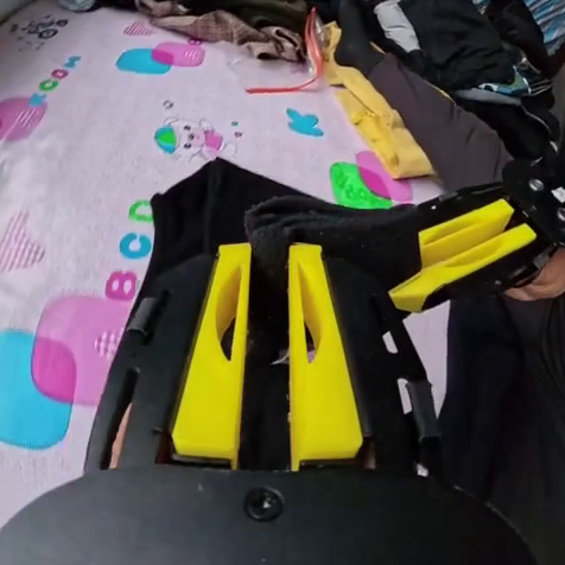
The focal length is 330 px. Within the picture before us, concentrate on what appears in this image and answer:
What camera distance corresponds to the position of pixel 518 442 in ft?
1.643

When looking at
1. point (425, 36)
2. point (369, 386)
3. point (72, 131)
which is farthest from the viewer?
point (425, 36)

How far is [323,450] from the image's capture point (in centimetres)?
6.6

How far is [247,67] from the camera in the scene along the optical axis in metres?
0.859

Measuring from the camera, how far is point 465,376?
1.848ft

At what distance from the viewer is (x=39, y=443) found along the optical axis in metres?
0.350

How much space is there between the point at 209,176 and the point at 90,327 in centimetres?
33.5

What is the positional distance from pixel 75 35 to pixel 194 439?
1232mm

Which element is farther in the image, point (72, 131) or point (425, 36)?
point (425, 36)

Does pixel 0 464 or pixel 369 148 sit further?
pixel 369 148

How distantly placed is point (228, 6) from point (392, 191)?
2.544ft

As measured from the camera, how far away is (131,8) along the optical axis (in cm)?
88.0

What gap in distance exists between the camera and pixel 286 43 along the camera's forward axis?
34.24 inches

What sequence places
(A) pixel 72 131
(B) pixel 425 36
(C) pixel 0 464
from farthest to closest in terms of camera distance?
1. (B) pixel 425 36
2. (A) pixel 72 131
3. (C) pixel 0 464

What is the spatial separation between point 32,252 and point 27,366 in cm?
19.1

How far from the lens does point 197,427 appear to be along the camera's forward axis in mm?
67

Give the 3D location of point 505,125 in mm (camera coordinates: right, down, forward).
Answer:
(888, -589, 1058)

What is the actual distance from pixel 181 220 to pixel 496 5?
1.922 m

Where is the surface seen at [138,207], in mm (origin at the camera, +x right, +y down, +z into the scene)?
(-258, -133, 554)

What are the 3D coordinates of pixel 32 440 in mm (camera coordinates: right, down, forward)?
(-330, 224, 348)

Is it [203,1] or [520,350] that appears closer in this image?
[520,350]

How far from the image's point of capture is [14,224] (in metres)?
0.462

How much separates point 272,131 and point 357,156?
22.5 centimetres
